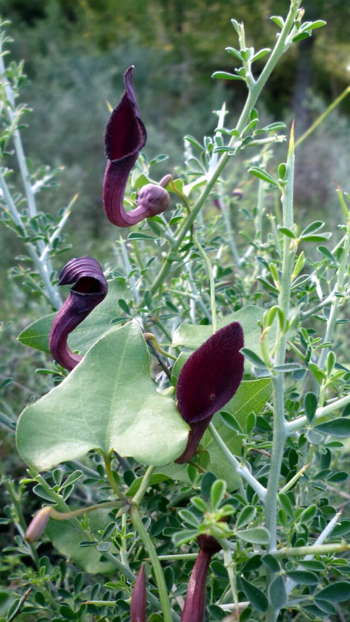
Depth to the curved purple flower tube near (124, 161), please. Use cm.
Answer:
21.8
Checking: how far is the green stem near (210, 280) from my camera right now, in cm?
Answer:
21.4
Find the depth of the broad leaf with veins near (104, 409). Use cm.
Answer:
18.8
